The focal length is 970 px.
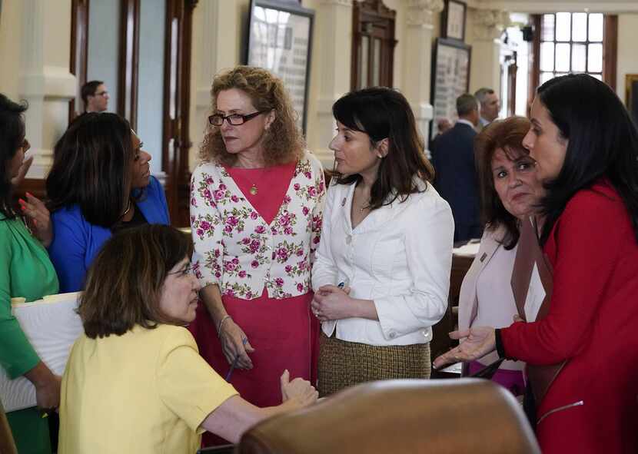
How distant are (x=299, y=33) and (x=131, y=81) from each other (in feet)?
7.35

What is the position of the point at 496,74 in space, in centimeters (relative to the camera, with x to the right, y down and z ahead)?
(240, -206, 1316)

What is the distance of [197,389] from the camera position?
6.51 ft

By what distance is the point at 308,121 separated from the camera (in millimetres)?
8898

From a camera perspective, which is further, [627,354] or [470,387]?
[627,354]

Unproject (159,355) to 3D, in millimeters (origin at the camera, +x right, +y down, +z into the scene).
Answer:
(-332, 267, 2025)

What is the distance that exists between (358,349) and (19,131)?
1102 mm

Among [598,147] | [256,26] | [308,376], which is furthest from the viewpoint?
[256,26]

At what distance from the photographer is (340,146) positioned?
2654mm

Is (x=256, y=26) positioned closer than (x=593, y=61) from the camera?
Yes

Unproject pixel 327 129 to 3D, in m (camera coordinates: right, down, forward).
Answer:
(0.07, -0.90, 8.91)

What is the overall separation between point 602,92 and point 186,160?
18.3 feet

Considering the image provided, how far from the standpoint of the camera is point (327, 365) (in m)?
2.68

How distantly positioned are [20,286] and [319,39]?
672 centimetres

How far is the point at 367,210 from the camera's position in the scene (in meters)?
2.66

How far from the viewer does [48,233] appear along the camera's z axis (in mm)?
2871

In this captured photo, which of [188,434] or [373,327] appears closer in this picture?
[188,434]

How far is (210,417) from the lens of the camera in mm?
1989

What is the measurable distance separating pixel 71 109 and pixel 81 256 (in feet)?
11.1

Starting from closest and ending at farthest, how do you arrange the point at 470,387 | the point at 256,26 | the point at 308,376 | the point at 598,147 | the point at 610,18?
the point at 470,387
the point at 598,147
the point at 308,376
the point at 256,26
the point at 610,18

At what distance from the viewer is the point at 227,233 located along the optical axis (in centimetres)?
291

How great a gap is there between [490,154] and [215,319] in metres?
0.94

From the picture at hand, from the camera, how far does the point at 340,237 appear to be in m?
2.69
